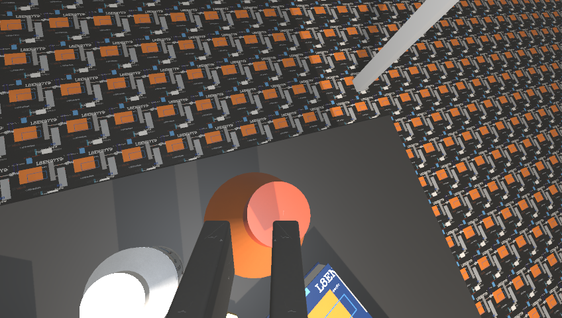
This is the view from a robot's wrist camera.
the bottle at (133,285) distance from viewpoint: 14.1 centimeters
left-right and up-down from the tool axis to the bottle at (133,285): left 6.9 centimeters, then down 5.1 centimeters
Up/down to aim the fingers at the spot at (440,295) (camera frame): down
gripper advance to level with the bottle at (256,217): 2.0 centimeters
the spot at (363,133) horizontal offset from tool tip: right 12.8 centimeters
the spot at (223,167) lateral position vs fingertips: left 5.5 centimeters
